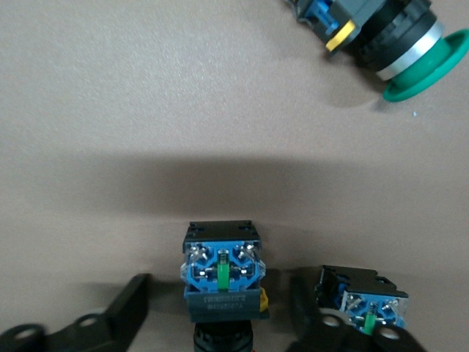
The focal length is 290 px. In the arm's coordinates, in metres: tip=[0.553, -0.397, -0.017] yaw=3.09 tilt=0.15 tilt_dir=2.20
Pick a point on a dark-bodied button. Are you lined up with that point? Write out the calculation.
Dark-bodied button: pixel (220, 275)
Spot straight below the gripper: (218, 286)
Offset right in the image ≈ 0.001 m
Offset up in the image ≈ 0.029 m
Image right, in the arm's axes = (cos(yaw), sin(yaw)) = (cos(3.09), sin(3.09)) = (-0.999, 0.052)
Image up, in the arm's axes = (-sin(yaw), cos(yaw)) = (-0.052, -0.999)
Move = offset right * image right + offset up * image up = 0.001 * (-0.999, 0.052) + 0.029 * (-0.052, -0.999) = (-0.003, -0.029) m
New position = tip + move = (0.553, -0.397) + (-0.003, -0.029) = (0.550, -0.426) m
Distance to move = sqrt((-0.003)^2 + (-0.029)^2) = 0.029 m
Lined up (within 0.02 m)? 0.029 >= 0.02, so no
